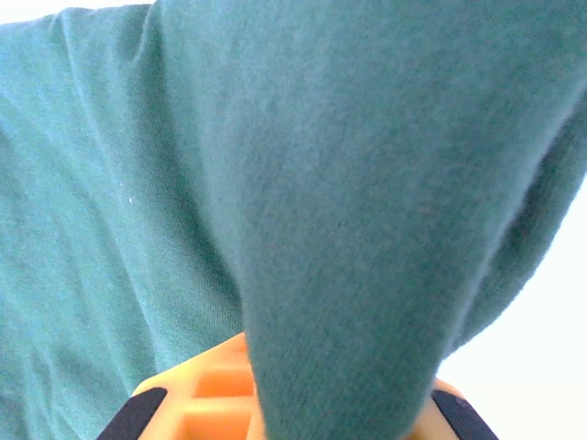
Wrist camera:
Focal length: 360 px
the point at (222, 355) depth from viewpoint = 7.5 centimetres
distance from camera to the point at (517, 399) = 24.2 centimetres
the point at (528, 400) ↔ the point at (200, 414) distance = 27.4 centimetres
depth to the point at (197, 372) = 6.8 centimetres
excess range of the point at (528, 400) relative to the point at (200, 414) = 18.7 centimetres
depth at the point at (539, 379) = 23.9 centimetres
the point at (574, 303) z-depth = 22.7 centimetres
